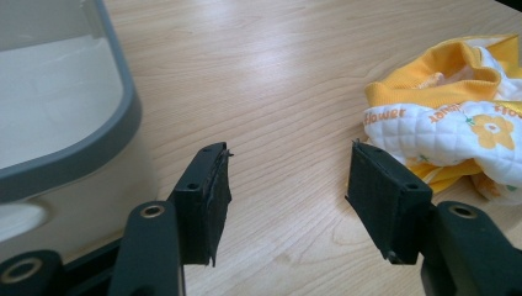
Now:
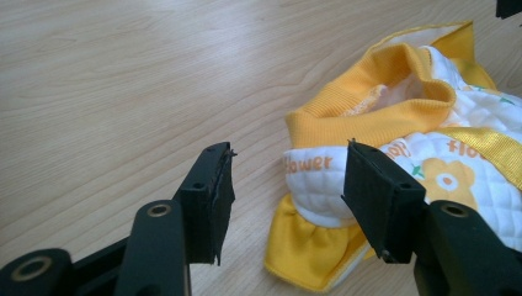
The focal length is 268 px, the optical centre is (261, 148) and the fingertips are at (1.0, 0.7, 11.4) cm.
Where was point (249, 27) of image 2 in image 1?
[322, 33]
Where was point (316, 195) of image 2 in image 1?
[390, 138]
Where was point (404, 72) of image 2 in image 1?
[458, 66]
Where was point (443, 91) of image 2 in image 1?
[491, 75]
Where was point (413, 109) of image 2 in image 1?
[465, 86]
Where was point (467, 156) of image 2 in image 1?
[508, 115]
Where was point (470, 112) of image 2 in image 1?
[512, 95]
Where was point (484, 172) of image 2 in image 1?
[520, 125]
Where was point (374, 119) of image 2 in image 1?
[435, 91]
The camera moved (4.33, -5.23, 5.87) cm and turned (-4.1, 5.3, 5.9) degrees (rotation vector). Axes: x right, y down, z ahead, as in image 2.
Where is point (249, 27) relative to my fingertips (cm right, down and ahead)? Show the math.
Match in image 1: (322, 33)
Lens distortion: small
With the camera's turn undone = (322, 33) rotated by (4.1, -5.3, -5.9) degrees = (285, 7)
Parallax in x = 285 - 249 = 36 px
Pixels from centre = 285 - 261 = 24 px
Depth = (focal length * move right - pixels from centre * move ahead) / parallax = (268 * 4.33 - 24 * 5.87) / 36 = (1160.44 - 140.88) / 36 = 1019.56 / 36 = 28.3 cm
Right of the camera = (x - centre x) * depth / focal length = (249 - 261) * 28.3 / 268 = -1.3 cm
Down from the camera = (y - centre y) * depth / focal length = (27 - 148) * 28.3 / 268 = -12.8 cm
Offset = (right, down, depth) - fingertips = (-1.3, -12.8, 28.3) - (1.0, 0.7, 11.4) = (-2.3, -13.5, 16.9) cm
Would the fingertips close on that exact spot? no
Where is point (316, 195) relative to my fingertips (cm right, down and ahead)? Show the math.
Match in image 1: (390, 138)
Lens distortion: small
With the camera's turn undone = (390, 138) rotated by (4.1, -5.3, -5.9) degrees = (359, 108)
Parallax in y = 108 - 195 = -87 px
Pixels from centre = 108 - 148 = -40 px
Depth = (focal length * move down - pixels from centre * move ahead) / parallax = (268 * (-5.23) - (-40) * 5.87) / (-87) = (-1401.64 - (-234.8)) / (-87) = -1166.84 / (-87) = 13.4 cm
Right of the camera = (x - centre x) * depth / focal length = (316 - 261) * 13.4 / 268 = 2.8 cm
Down from the camera = (y - centre y) * depth / focal length = (195 - 148) * 13.4 / 268 = 2.4 cm
Offset = (right, down, depth) - fingertips = (2.8, 2.4, 13.4) - (1.0, 0.7, 11.4) = (1.8, 1.7, 2.0) cm
Would the fingertips close on that exact spot? no
